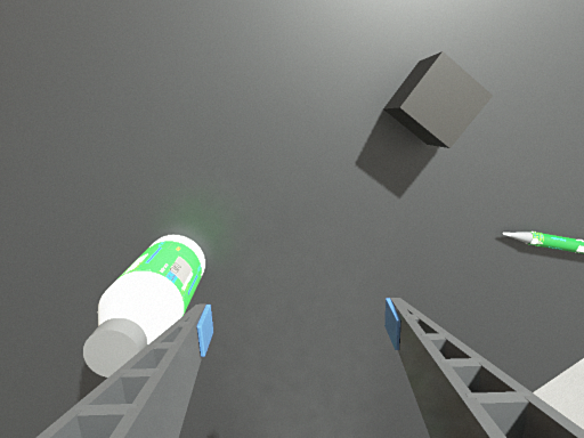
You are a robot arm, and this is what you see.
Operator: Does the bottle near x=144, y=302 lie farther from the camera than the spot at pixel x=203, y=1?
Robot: No
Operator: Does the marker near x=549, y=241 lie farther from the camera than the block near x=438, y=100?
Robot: Yes
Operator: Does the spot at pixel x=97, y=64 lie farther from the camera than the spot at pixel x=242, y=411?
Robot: No
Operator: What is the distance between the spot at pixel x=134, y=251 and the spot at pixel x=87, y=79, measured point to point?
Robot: 144 millimetres
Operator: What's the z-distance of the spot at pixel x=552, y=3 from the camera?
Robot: 285 millimetres
